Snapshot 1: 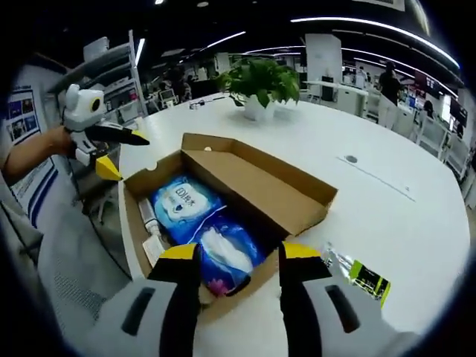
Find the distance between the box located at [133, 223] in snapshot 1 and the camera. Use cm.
20.3 centimeters
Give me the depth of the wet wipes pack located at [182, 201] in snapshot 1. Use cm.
27.1 centimeters
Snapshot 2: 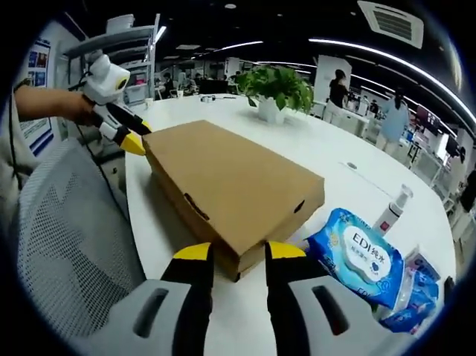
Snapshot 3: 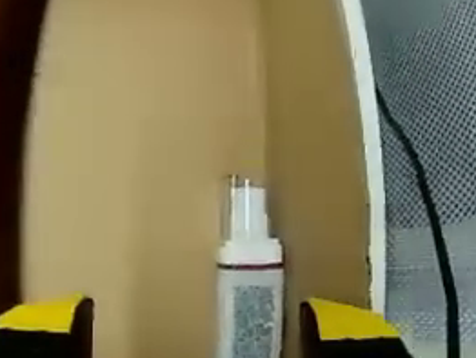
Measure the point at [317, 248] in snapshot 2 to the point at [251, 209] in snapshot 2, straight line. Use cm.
10.9 centimeters
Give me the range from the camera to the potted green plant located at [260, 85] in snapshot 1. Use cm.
53.6 centimeters
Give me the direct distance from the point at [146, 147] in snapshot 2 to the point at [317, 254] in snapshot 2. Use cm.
31.2 centimeters
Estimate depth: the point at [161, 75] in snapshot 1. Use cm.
462.7 centimeters
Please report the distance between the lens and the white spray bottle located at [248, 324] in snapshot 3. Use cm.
15.6 centimeters
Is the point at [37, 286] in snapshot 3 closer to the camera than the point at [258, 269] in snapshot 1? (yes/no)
no
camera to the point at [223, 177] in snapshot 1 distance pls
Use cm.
24.5 centimeters
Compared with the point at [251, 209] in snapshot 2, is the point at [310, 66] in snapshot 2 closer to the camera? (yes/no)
no
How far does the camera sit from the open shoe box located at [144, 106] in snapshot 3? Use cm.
18.4 centimeters
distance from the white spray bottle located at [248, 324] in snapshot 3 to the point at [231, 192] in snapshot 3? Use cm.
6.0 centimeters
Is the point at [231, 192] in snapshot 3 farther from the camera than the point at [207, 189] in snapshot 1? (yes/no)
no
